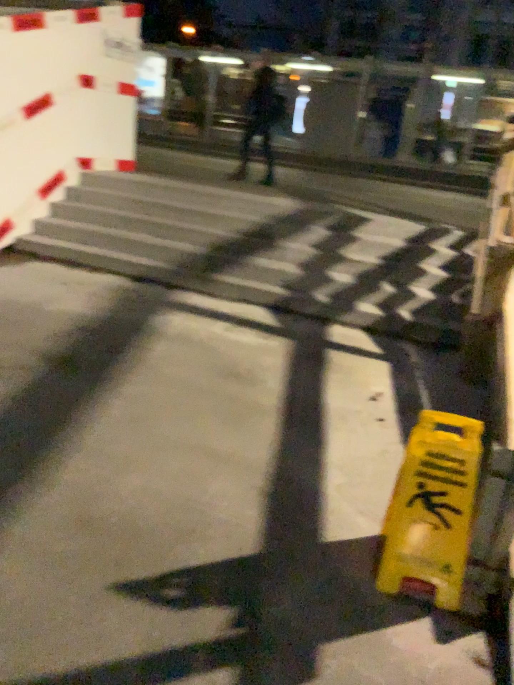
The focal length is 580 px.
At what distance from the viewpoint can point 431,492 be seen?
200 cm

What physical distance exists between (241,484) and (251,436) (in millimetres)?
472

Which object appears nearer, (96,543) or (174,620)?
(174,620)

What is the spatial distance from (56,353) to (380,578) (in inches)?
99.3

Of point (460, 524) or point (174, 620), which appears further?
point (460, 524)

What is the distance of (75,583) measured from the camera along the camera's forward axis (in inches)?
73.0

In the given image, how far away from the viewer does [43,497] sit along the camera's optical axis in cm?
225

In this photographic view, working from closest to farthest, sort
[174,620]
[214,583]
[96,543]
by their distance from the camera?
[174,620]
[214,583]
[96,543]

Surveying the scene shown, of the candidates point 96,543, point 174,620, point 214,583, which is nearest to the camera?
point 174,620

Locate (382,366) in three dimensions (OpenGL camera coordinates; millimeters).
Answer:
(933, -233, -4234)

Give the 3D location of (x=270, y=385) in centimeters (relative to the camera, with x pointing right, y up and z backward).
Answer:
(9, -32, -366)

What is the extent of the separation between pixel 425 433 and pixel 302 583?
0.67 meters

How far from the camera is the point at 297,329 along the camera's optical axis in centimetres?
492

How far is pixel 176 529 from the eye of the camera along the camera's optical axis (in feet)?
7.10

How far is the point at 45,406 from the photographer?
9.72 ft

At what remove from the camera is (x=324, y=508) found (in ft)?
8.01

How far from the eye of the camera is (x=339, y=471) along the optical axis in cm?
275

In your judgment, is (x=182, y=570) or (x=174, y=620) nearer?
(x=174, y=620)

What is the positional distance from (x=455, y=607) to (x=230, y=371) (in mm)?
2130

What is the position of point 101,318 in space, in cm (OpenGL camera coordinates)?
(-121, 13, -450)

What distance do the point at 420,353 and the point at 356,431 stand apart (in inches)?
65.2

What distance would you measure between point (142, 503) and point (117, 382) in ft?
3.94

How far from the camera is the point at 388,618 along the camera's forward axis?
1.88m
